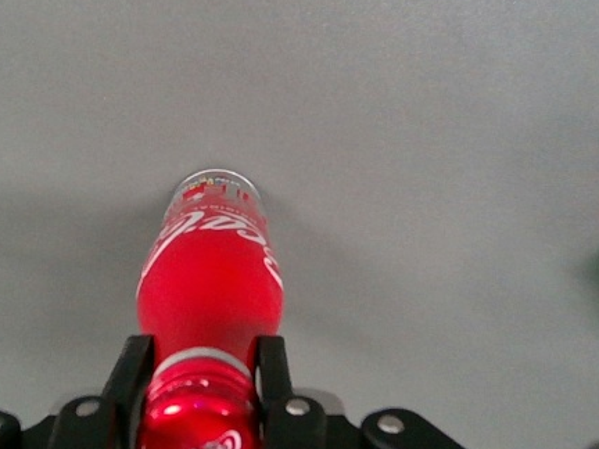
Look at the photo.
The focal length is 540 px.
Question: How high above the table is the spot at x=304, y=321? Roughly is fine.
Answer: 0 centimetres

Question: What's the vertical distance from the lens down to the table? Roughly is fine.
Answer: 29 centimetres

